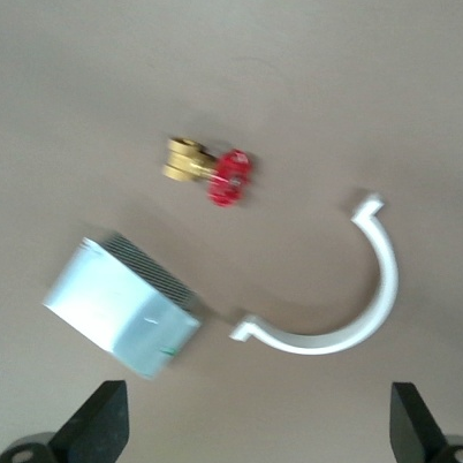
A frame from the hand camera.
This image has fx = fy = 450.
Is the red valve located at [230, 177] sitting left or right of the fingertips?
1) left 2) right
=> 1
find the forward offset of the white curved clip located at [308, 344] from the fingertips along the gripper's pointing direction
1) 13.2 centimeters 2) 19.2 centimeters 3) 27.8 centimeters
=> 3
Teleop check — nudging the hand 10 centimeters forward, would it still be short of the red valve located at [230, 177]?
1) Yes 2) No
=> 1
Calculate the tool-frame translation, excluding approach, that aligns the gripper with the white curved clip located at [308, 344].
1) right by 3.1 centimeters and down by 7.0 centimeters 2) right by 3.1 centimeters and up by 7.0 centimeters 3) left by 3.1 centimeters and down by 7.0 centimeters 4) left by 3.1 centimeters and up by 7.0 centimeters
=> 1
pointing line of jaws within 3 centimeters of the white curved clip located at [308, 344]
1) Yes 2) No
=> 2
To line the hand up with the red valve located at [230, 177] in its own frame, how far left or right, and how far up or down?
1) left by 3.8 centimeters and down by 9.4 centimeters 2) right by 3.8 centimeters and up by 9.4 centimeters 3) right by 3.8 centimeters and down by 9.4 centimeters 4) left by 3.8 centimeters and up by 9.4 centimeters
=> 4
